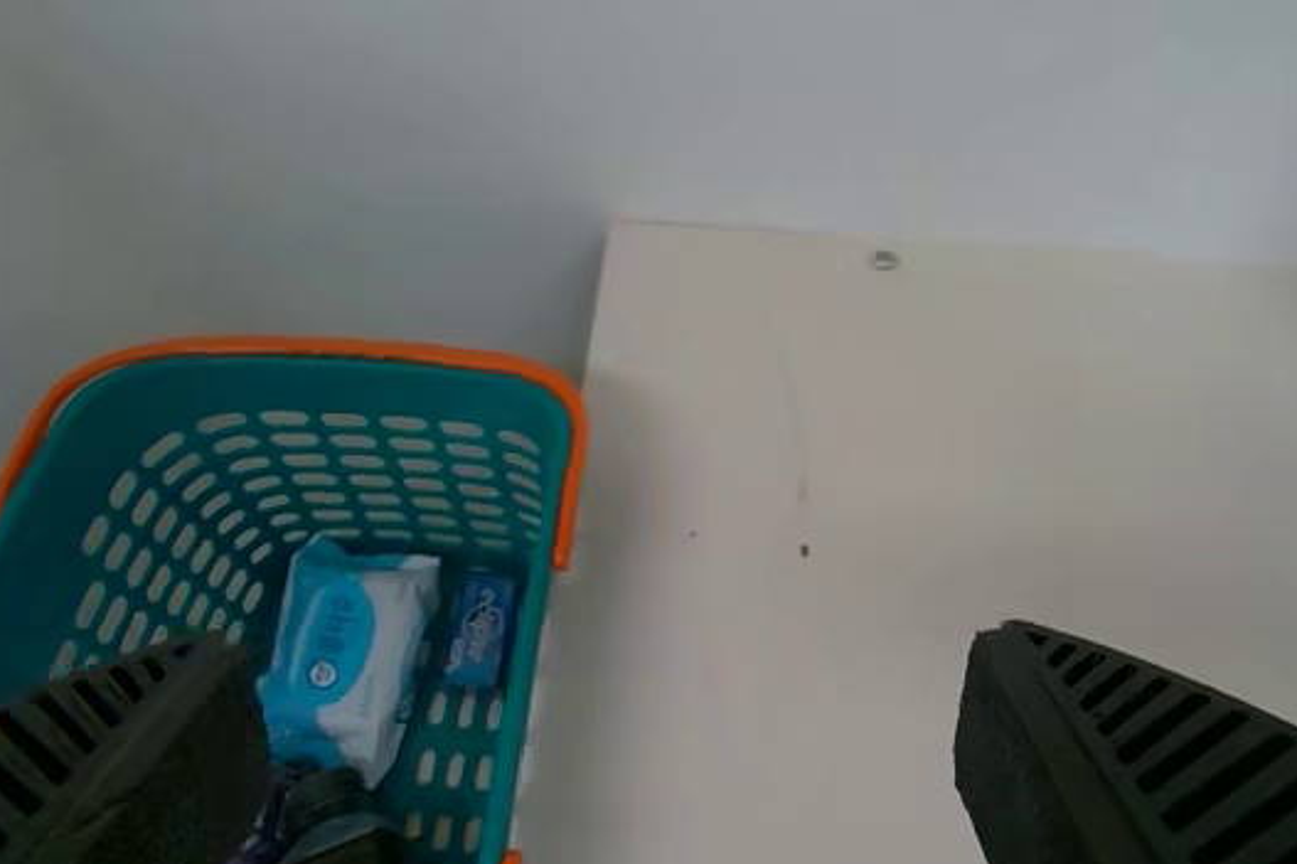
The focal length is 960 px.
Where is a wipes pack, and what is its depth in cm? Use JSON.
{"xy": [338, 685], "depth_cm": 56.2}
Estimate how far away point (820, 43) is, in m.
0.488
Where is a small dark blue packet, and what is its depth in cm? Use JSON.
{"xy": [486, 621], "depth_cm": 60.6}
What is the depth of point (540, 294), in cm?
66.3
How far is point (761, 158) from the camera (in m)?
0.552
